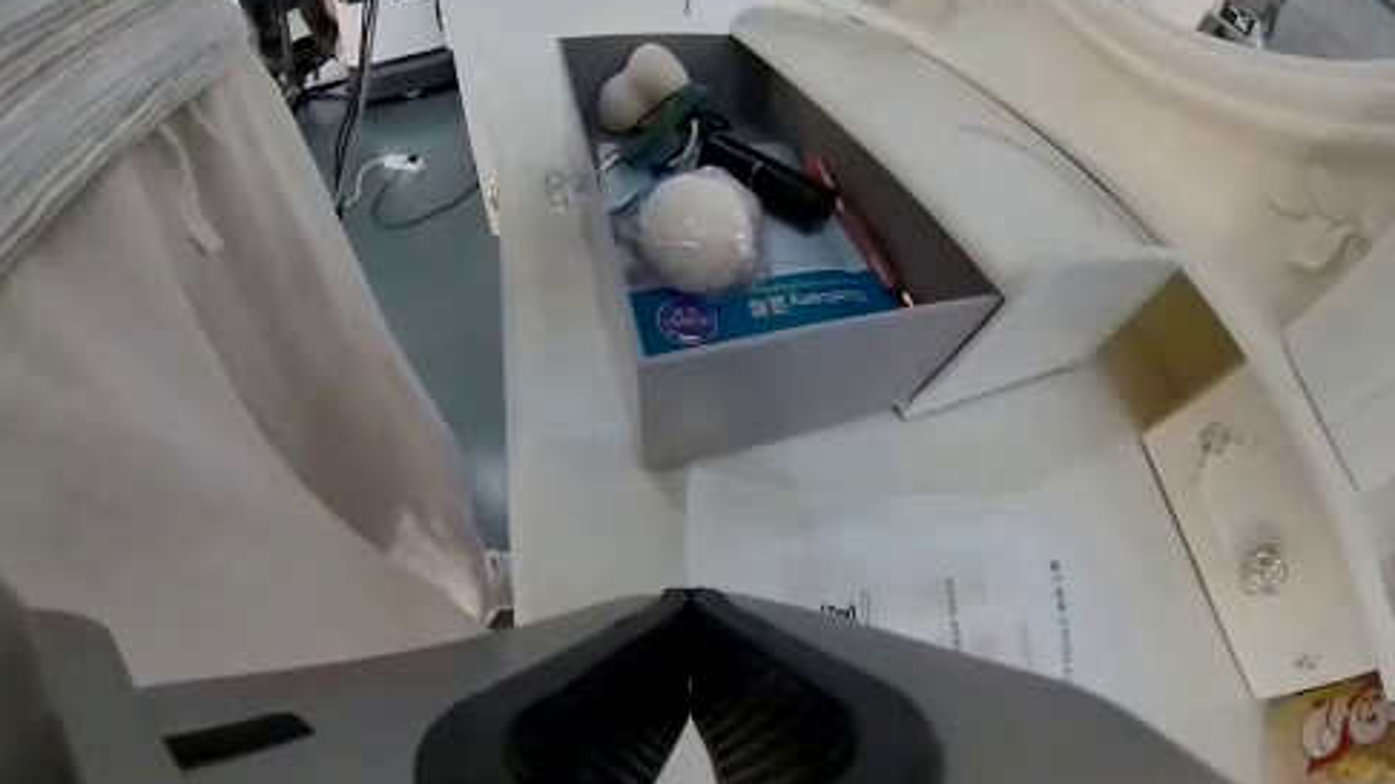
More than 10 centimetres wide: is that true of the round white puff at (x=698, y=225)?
No.
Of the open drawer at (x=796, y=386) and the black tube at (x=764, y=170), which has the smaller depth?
The open drawer.
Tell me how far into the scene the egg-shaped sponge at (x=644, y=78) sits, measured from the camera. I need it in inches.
8.4 inches.
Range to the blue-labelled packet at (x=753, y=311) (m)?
0.169 metres.
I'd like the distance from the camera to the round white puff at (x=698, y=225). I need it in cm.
13.7 centimetres.
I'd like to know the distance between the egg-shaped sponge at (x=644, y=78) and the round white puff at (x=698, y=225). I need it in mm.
144 millimetres.
